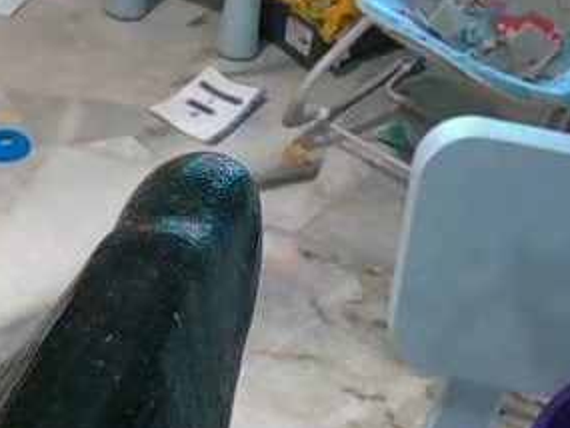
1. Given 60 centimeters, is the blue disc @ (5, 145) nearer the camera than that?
no
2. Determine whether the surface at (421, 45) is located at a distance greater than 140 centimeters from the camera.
no
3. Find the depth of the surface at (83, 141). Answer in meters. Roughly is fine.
1.35 meters
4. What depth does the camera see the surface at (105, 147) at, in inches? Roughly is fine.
53 inches
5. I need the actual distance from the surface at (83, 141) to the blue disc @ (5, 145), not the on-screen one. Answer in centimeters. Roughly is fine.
11 centimeters
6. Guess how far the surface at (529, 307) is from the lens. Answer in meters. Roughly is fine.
0.53 meters
